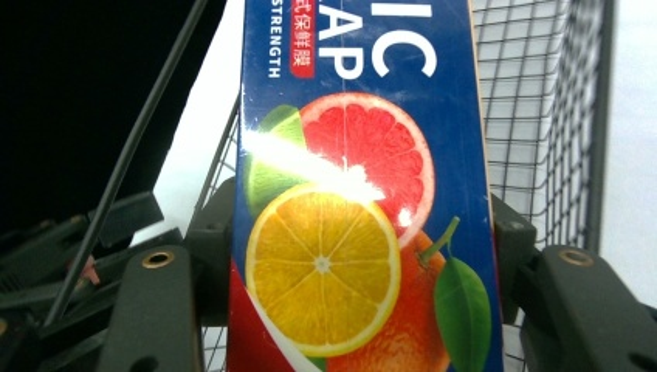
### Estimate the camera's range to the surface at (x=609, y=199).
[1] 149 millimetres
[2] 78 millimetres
1

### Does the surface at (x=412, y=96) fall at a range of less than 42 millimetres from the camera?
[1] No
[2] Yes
1

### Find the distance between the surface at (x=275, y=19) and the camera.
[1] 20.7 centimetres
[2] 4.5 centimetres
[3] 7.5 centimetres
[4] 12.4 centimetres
3

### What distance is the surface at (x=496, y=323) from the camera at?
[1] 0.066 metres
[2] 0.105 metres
1

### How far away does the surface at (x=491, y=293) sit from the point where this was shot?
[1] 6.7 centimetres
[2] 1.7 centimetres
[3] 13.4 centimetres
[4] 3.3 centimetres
1

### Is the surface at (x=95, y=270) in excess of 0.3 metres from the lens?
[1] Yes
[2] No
2

